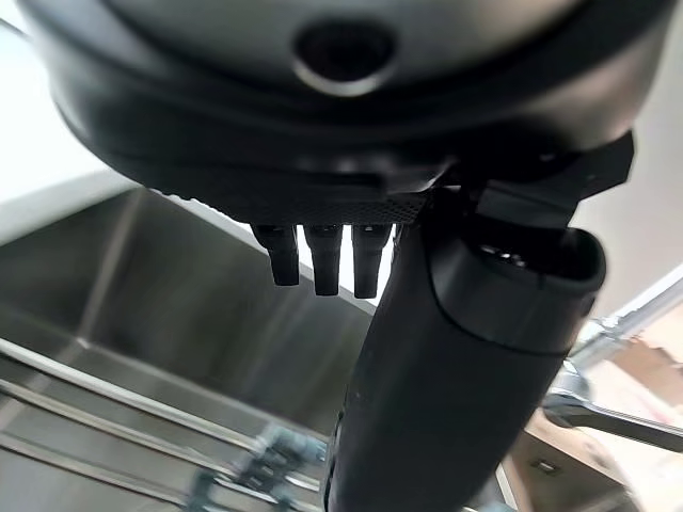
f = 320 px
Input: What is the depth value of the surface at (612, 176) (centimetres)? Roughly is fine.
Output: Approx. 6 centimetres
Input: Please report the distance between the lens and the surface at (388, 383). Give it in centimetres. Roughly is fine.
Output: Approx. 8 centimetres
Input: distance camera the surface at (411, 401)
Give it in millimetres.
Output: Approx. 78 millimetres
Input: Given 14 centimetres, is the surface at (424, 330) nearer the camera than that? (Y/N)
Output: Y
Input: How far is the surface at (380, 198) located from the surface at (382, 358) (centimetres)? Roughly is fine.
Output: Approx. 4 centimetres
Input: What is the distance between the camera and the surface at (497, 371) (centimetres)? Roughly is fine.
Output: Approx. 7 centimetres
